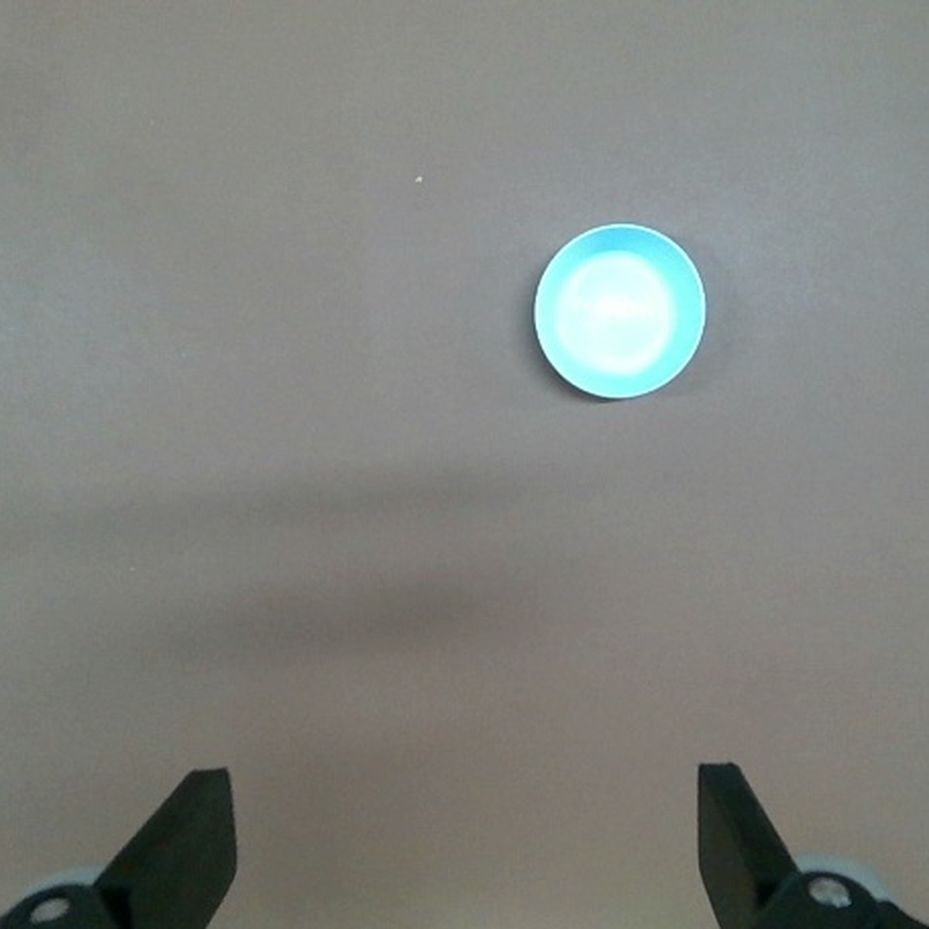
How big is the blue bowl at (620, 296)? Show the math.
Actual size ≈ 12.4 cm
Edges: (619, 225), (619, 398)
Size in the image = 398 − 225 = 173 px
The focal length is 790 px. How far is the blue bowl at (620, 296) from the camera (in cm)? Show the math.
Depth = focal length × actual size / size in the image = 790 × 12.4 / 173 = 56.6 cm
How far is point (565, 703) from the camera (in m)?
0.65
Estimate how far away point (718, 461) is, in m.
0.61
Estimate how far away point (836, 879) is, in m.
0.11
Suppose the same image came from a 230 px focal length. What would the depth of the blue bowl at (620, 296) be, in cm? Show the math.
Depth = focal length × actual size / size in the image = 230 × 12.4 / 173 = 16.5 cm
